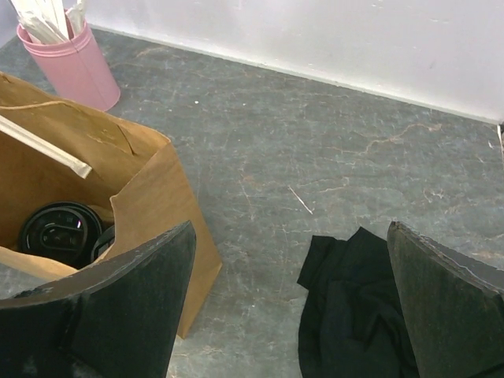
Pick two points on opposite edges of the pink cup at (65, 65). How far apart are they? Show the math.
True size ≈ 10.5 cm
Edge pixels: (48, 78), (96, 43)
Apparent size = √((96 − 48)² + (78 − 43)²) = 59 px
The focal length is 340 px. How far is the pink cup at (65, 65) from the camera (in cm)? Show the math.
Depth = focal length × true size / apparent size = 340 × 10.5 / 59 = 60.5 cm
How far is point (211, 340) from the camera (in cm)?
46.9
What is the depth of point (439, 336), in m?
0.097
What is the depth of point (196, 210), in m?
0.348
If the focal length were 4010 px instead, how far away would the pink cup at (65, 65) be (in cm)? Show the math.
Depth = focal length × true size / apparent size = 4010 × 10.5 / 59 = 713.6 cm
